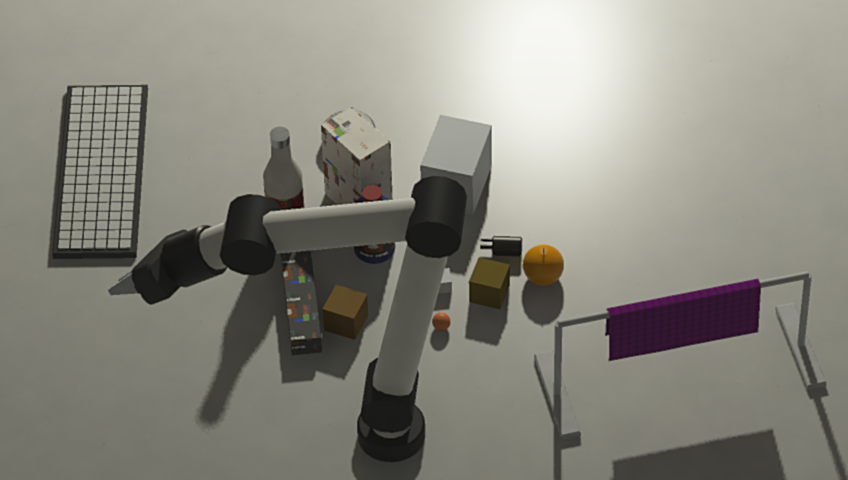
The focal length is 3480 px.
Q: Is the plug at (504, 245) less than 7 feet out from the lens? Yes or no?
A: no
Q: What's the distance from my viewpoint to the block at (345, 312), in feet? Number only.
A: 17.2
Q: i need the depth for the box at (460, 155)
I need it in feet. Number only.
A: 17.7
Q: What depth does the camera see the ball at (441, 321) at, in feet? Number only.
A: 17.3
